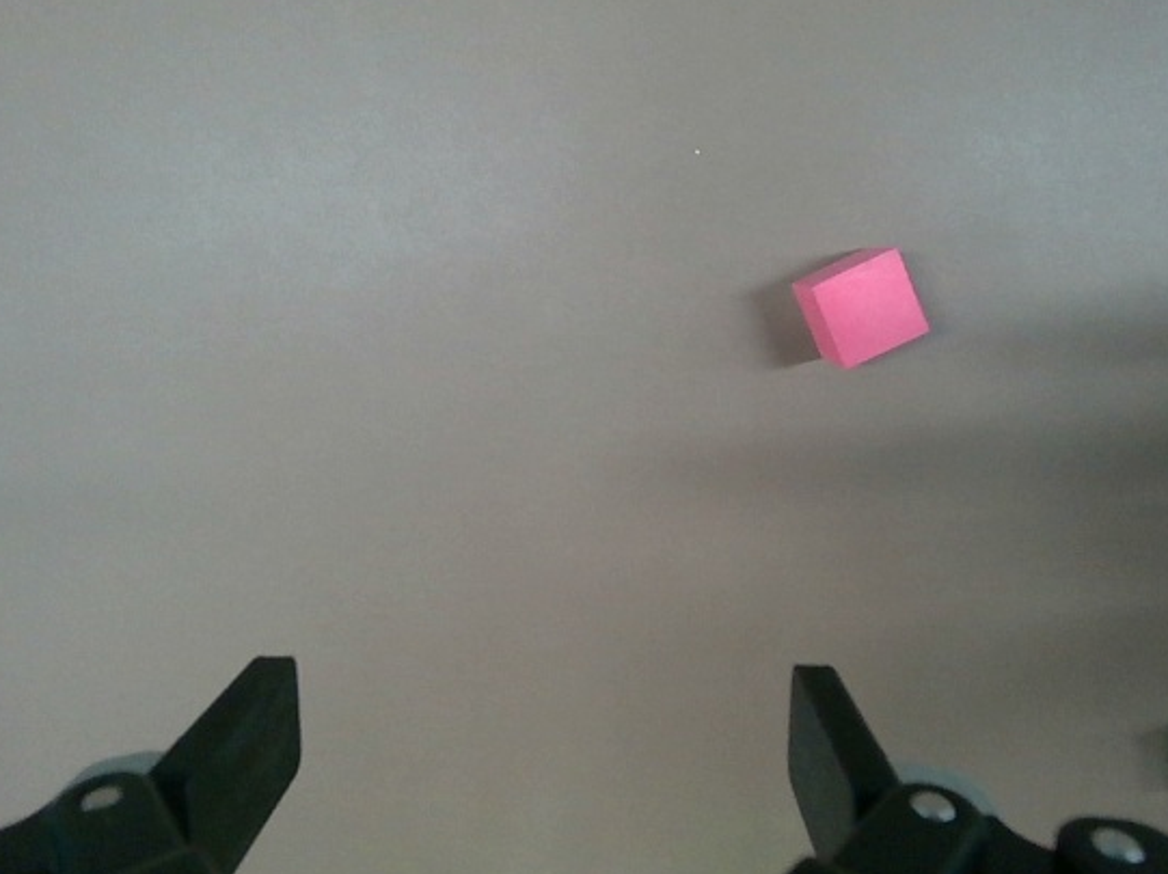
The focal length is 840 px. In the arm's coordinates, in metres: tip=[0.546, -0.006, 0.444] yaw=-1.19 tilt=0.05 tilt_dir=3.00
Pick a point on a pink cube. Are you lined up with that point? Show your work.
Pink cube: pixel (862, 309)
Going straight down, the gripper lands at: (599, 401)
Error right in the picture ≈ 0.171 m
Error up in the picture ≈ 0.065 m
Picture right, in the arm's axes = (cos(yaw), sin(yaw)) = (cos(-1.19), sin(-1.19)) = (0.372, -0.928)
Picture up, in the arm's axes = (-sin(yaw), cos(yaw)) = (0.928, 0.372)
Move = error right * picture right + error up * picture up = 0.171 * (0.372, -0.928) + 0.065 * (0.928, 0.372) = (0.124, -0.135) m
Goal = tip + move = (0.546, -0.006) + (0.124, -0.135) = (0.670, -0.141) m
Length of the move = sqrt(0.124^2 + (-0.135)^2) = 0.183 m
Lined up (within 0.02 m)? 0.183 >= 0.02, so no
